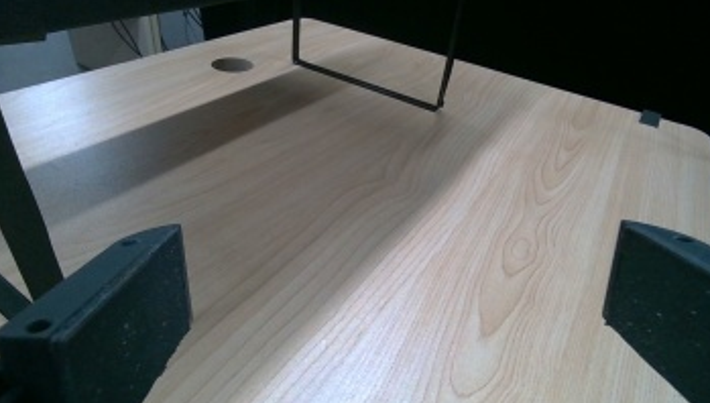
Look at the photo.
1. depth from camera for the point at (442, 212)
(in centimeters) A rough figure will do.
roughly 37 cm
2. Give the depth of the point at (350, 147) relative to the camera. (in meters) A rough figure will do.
roughly 0.45 m
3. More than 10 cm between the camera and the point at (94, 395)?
no
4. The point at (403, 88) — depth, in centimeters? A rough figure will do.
roughly 61 cm
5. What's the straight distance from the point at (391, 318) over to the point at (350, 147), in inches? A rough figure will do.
roughly 9 in
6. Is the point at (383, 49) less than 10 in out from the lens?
no
